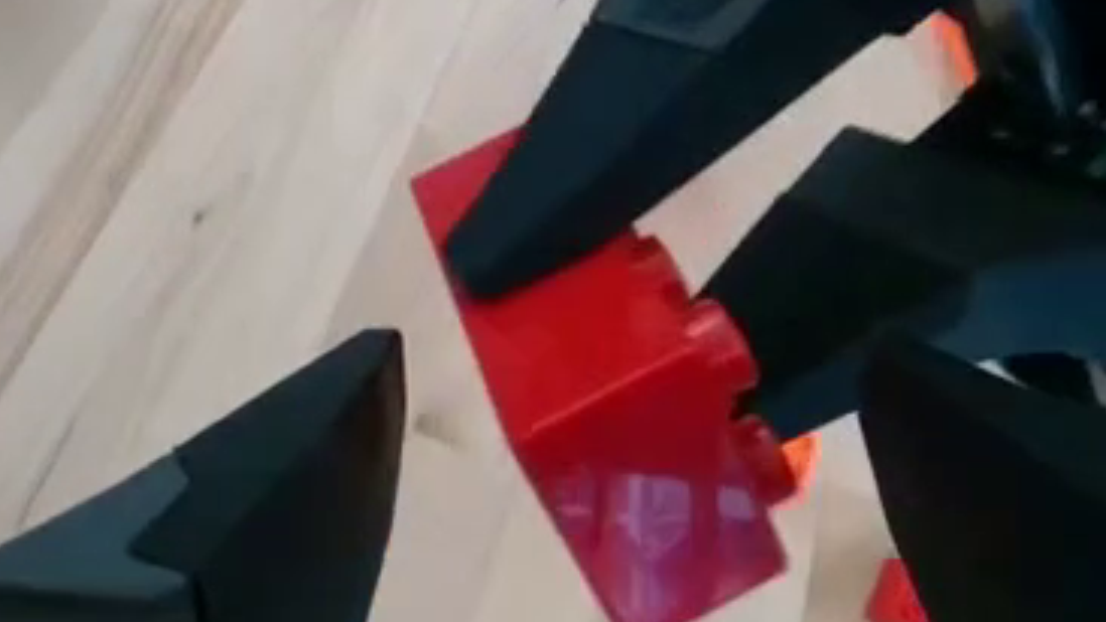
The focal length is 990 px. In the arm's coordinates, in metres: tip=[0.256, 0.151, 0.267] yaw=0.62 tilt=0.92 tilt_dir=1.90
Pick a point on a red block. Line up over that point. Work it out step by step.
Red block: at (614, 363)
Where the gripper would land: (624, 391)
Gap right in the image ≈ -0.007 m
Gap up in the image ≈ -0.003 m
Image right, in the arm's axes = (cos(yaw), sin(yaw)) = (cos(0.62), sin(0.62)) = (0.814, 0.581)
Image up, in the arm's axes = (-sin(yaw), cos(yaw)) = (-0.581, 0.814)
Move = gap right * image right + gap up * image up = -0.007 * (0.814, 0.581) + (-0.003) * (-0.581, 0.814) = (-0.004, -0.007) m
New position = tip + move = (0.256, 0.151) + (-0.004, -0.007) = (0.252, 0.144) m
Distance to move = sqrt((-0.004)^2 + (-0.007)^2) = 0.008 m
Already lined up (within 0.02 m)? 0.008 < 0.02, so yes
